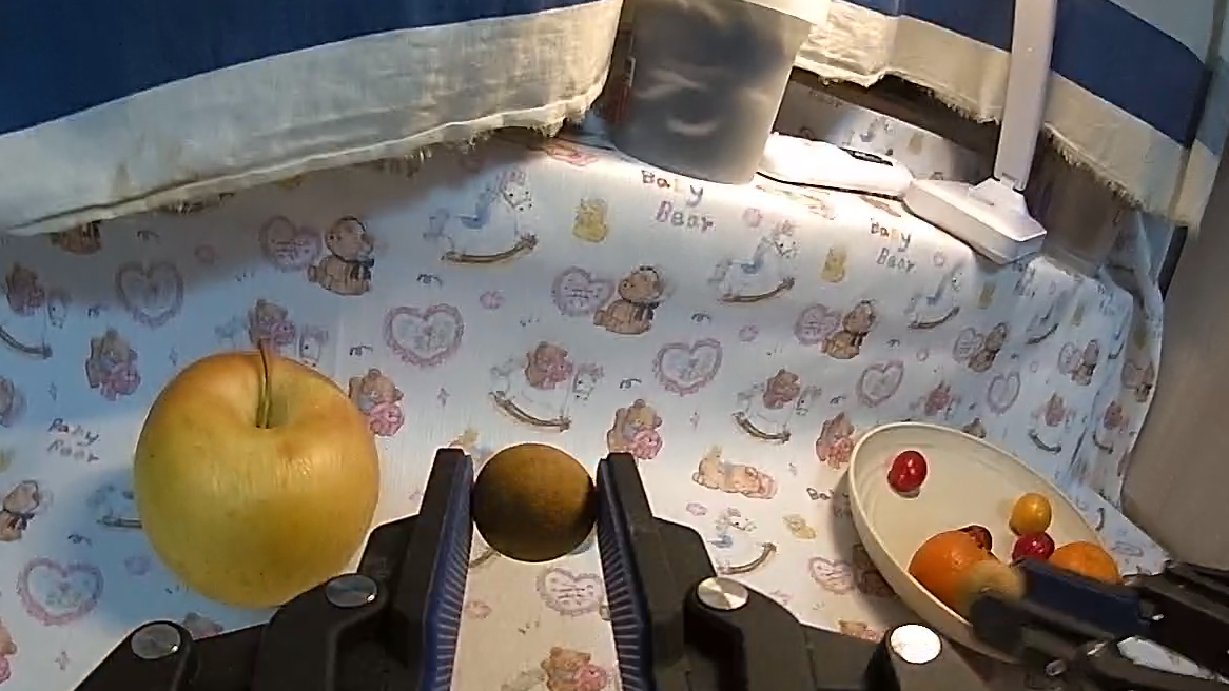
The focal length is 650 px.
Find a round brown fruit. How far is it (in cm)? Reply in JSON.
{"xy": [532, 499], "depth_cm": 11.0}
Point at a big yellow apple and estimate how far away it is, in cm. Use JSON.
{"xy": [257, 456], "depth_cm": 17.8}
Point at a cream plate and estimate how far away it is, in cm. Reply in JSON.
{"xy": [972, 485], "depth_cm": 33.1}
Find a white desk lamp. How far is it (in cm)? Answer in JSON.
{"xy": [983, 214], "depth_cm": 31.5}
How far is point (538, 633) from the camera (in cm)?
21.6
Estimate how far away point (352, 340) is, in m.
0.287
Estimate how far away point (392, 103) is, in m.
0.212
